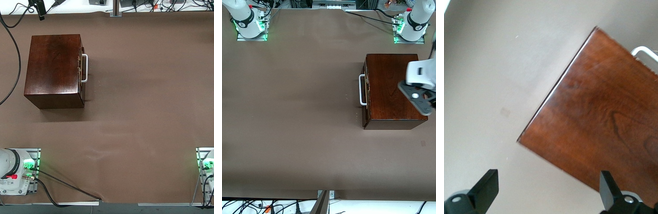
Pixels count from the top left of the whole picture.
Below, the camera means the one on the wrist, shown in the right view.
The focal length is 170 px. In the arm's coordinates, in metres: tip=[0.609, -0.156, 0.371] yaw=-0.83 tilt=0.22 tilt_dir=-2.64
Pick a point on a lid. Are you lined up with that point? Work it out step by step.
Lid: at (622, 129)
Spot straight below the gripper: (560, 115)
Error right in the image ≈ 0.117 m
Error up in the image ≈ -0.029 m
Image right, in the arm's axes = (cos(yaw), sin(yaw)) = (cos(-0.83), sin(-0.83)) = (0.675, -0.738)
Image up, in the arm's axes = (-sin(yaw), cos(yaw)) = (0.738, 0.675)
Move = error right * image right + error up * image up = 0.117 * (0.675, -0.738) + (-0.029) * (0.738, 0.675) = (0.058, -0.106) m
Goal = tip + move = (0.609, -0.156) + (0.058, -0.106) = (0.667, -0.262) m
Length of the move = sqrt(0.058^2 + (-0.106)^2) = 0.121 m
Lined up (within 0.02 m)? 0.121 >= 0.02, so no
